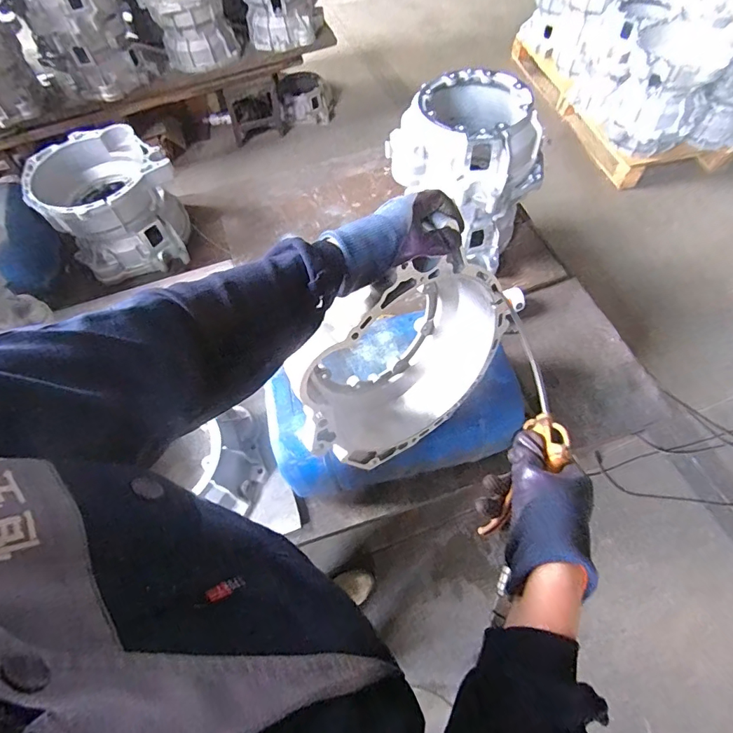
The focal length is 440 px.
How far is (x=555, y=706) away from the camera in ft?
0.860

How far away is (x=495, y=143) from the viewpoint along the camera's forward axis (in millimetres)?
901

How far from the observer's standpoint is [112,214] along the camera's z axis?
44.16 inches

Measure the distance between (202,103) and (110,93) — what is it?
498 millimetres

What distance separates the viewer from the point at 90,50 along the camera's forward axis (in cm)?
174.6

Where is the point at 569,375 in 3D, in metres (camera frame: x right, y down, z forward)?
(0.476, 0.022, 1.032)

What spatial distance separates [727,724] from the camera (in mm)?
1044

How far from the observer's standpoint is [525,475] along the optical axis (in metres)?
0.373

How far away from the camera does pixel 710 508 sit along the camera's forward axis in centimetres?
126.6

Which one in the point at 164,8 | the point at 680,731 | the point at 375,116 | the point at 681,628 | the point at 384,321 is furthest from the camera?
the point at 375,116

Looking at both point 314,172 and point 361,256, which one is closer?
point 361,256

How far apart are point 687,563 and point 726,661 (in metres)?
0.228

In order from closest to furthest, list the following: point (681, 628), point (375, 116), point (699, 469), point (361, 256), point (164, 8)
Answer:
point (361, 256) < point (681, 628) < point (699, 469) < point (164, 8) < point (375, 116)

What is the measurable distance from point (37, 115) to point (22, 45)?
31.2cm

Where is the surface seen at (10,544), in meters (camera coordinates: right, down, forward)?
(-0.137, 0.069, 0.169)

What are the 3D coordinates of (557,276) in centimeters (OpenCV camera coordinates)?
(50.5, -23.8, 116.2)

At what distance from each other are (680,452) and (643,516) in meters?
0.247

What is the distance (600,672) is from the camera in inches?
45.42

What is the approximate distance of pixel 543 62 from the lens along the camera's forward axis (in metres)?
2.207

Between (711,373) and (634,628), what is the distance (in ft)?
2.842

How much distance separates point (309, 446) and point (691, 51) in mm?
2070

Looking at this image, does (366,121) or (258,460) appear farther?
(366,121)

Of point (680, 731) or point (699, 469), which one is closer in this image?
point (680, 731)
